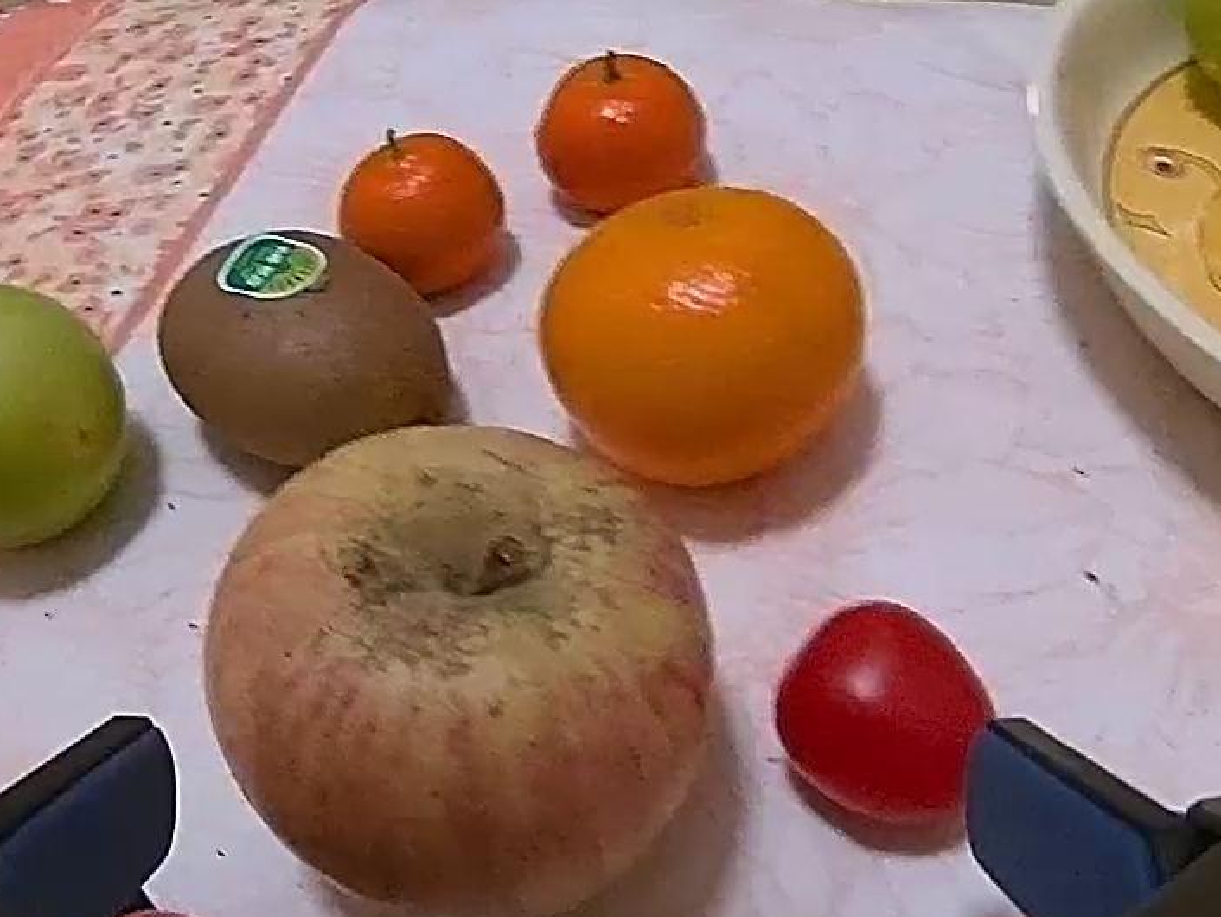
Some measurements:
The distance between the lens and the kiwi is 9.5 in.
In this photo, of the large apple seen at (459, 639) and the big orange seen at (709, 317), the one closer to the camera is the large apple.
To fit around the big orange seen at (709, 317), the fingers should spread 2.2 in.
From the image, the width of the large apple seen at (459, 639) is estimated at 2.7 in.
